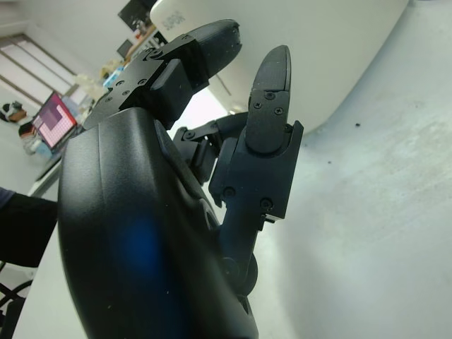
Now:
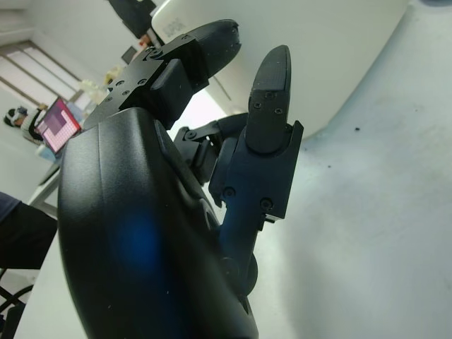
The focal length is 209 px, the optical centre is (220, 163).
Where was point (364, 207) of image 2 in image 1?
[363, 204]
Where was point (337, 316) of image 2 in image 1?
[337, 311]
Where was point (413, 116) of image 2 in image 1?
[413, 112]
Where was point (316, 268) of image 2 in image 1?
[316, 264]
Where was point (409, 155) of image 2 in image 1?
[409, 151]
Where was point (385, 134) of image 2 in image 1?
[385, 130]
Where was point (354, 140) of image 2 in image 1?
[354, 136]
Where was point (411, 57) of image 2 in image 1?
[412, 52]
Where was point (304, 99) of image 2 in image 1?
[304, 94]
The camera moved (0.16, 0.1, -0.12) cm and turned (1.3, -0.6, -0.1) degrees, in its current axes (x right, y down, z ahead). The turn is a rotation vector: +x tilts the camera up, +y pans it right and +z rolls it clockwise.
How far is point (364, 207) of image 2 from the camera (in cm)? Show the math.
Match in image 1: (363, 204)
Lens distortion: small
Corrected for the turn = (363, 204) rotated by (-1.3, 0.6, 0.1) degrees = (367, 210)
Parallax in x = 367 - 364 = 3 px, too small to triangulate
Depth by eye ≈ 14.1 cm
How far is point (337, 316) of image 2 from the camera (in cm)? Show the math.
Match in image 1: (337, 311)
Lens distortion: small
Corrected for the turn = (337, 311) rotated by (-1.3, 0.6, 0.1) degrees = (342, 319)
Parallax in x = 342 - 337 = 5 px, too small to triangulate
Depth by eye ≈ 11.9 cm
